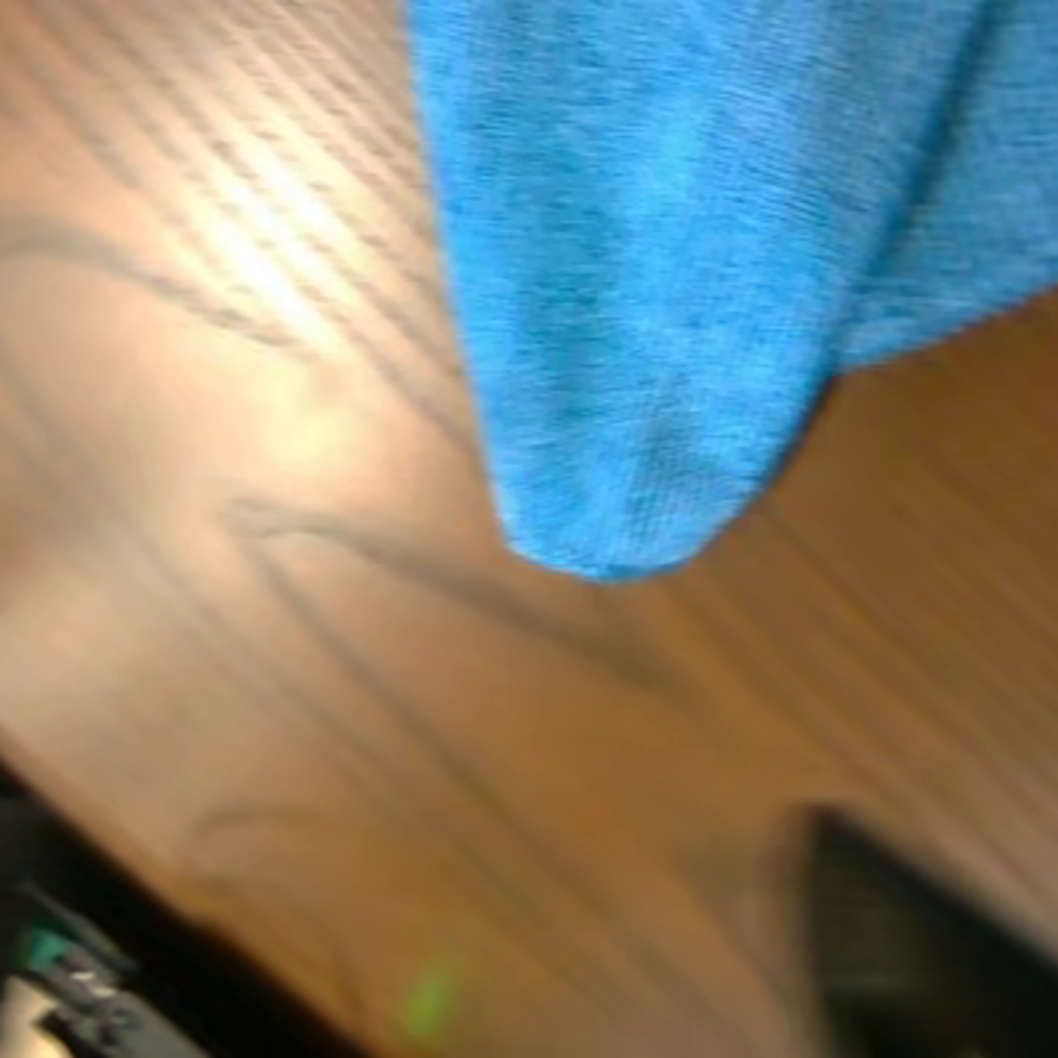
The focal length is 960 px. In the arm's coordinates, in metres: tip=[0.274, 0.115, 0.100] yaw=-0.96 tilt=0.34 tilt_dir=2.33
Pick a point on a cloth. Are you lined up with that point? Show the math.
Cloth: pixel (765, 186)
Going straight down, the gripper lands at: (578, 477)
Gap right in the picture ≈ 0.025 m
Gap up in the picture ≈ 0.053 m
Picture right, in the arm's axes = (cos(yaw), sin(yaw)) = (cos(-0.96), sin(-0.96)) = (0.574, -0.819)
Picture up, in the arm's axes = (-sin(yaw), cos(yaw)) = (0.819, 0.574)
Move = gap right × picture right + gap up × picture up = 0.025 × (0.574, -0.819) + 0.053 × (0.819, 0.574) = (0.058, 0.010) m
Goal = tip + move = (0.274, 0.115) + (0.058, 0.010) = (0.332, 0.125) m
Length of the move = √(0.058² + 0.010²) = 0.059 m
Lined up (within 0.02 m)? 0.059 ≥ 0.02, so no
